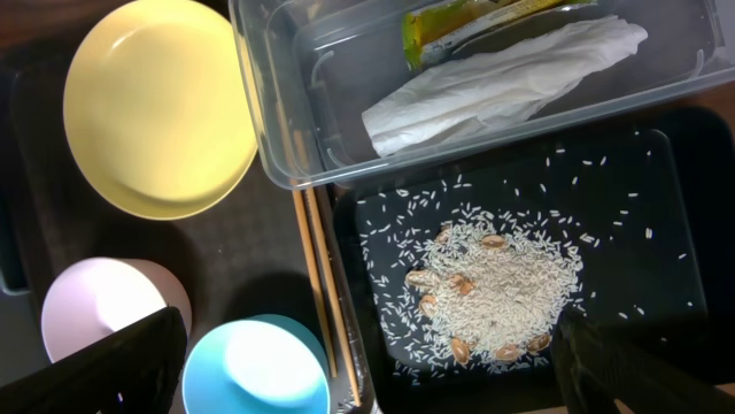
> You're looking through the wrist camera. How would you move to aim straight at the white napkin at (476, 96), in cm? A rough figure will do.
8 cm right, 3 cm up
> teleop check: sideways distance from claw to the black tray at (636, 274), in cm? A rough figure will do.
21 cm right
> Quick one: gripper-relative move to the light blue dish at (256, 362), all three components, in cm? A rough figure will do.
10 cm left, 19 cm down, 17 cm forward
> what is distance of the white napkin to the camera
I need it in cm. A rough figure will do.
27 cm
> fingertips to the black tray at (636, 274), forward component along the tool axis only, in cm? A rough figure will do.
17 cm
